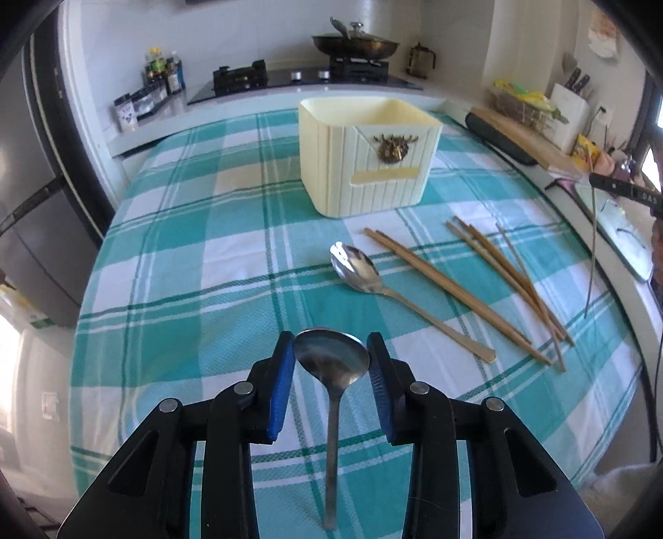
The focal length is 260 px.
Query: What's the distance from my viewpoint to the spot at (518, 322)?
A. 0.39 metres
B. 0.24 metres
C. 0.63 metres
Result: B
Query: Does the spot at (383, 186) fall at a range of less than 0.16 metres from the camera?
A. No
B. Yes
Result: A
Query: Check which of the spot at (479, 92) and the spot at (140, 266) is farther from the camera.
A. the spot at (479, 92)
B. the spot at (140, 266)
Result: A
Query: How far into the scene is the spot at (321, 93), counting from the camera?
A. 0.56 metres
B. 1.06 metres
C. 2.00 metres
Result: A
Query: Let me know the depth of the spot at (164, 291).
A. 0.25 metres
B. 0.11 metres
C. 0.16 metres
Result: A
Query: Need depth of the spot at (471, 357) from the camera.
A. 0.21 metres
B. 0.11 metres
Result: A
